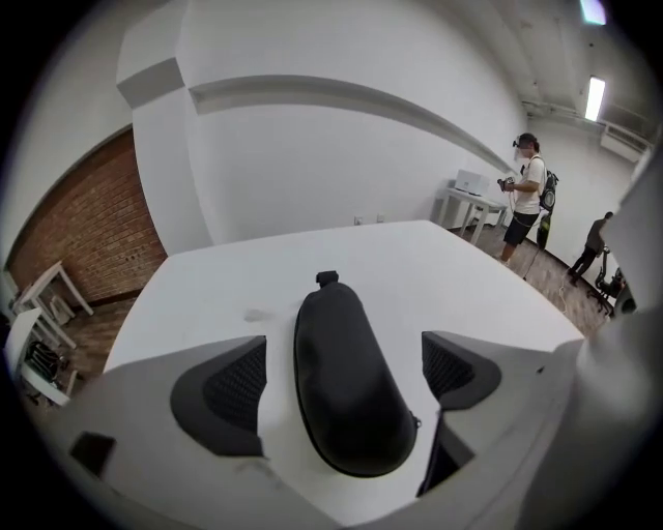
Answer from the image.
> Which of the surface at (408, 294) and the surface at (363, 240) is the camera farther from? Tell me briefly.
The more distant is the surface at (363, 240).
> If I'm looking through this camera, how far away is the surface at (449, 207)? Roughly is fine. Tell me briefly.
Roughly 178 centimeters from the viewpoint.
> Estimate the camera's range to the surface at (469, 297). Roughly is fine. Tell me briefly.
22 centimeters from the camera.
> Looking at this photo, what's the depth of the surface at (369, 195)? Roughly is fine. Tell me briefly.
Maybe 130 centimeters.
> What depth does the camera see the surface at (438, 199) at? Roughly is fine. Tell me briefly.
About 165 centimeters.
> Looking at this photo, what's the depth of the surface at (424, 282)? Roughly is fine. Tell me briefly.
About 24 centimeters from the camera.
